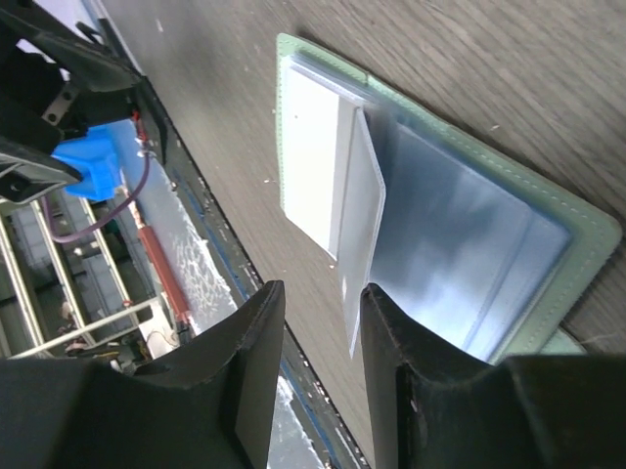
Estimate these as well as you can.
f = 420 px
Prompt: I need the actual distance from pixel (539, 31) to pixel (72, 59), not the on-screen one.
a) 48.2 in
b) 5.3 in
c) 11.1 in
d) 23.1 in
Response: c

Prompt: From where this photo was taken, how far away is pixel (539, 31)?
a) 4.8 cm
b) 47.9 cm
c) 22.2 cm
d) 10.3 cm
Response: d

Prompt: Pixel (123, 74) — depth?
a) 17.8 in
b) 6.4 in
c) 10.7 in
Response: c

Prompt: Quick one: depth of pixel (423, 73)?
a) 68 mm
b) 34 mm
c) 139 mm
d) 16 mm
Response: c

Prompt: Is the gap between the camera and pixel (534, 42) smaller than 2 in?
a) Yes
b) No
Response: b

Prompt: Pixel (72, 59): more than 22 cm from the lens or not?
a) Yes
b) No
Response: a

